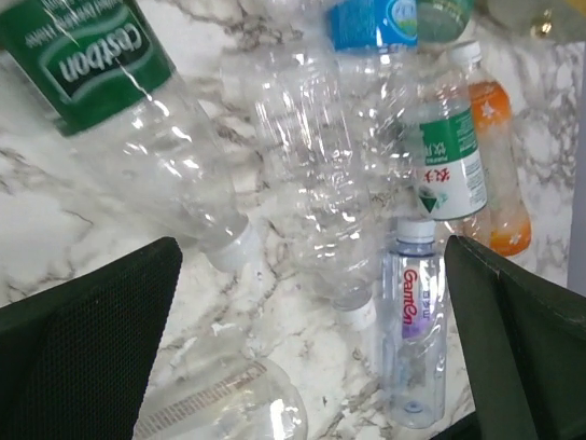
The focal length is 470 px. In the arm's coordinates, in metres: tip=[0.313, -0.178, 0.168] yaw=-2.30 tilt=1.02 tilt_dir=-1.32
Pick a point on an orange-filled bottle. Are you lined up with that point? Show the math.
Orange-filled bottle: pixel (508, 230)
Where the gripper would land, going straight down: (143, 205)
Offset right in the picture ≈ 0.346 m
Offset up in the picture ≈ -0.051 m
Picture right, in the arm's axes = (cos(yaw), sin(yaw)) = (cos(-2.30), sin(-2.30)) = (-0.666, -0.746)
Picture up, in the arm's axes = (-sin(yaw), cos(yaw)) = (0.746, -0.666)
Move = offset right · picture right + offset up · picture up = 0.346 · (-0.666, -0.746) + (-0.051) · (0.746, -0.666) = (-0.268, -0.224) m
New position = tip + move = (0.313, -0.178) + (-0.268, -0.224) = (0.045, -0.402) m
Length of the move = √((-0.268)² + (-0.224)²) = 0.349 m
Lined up (within 0.02 m)? 0.349 ≥ 0.02, so no
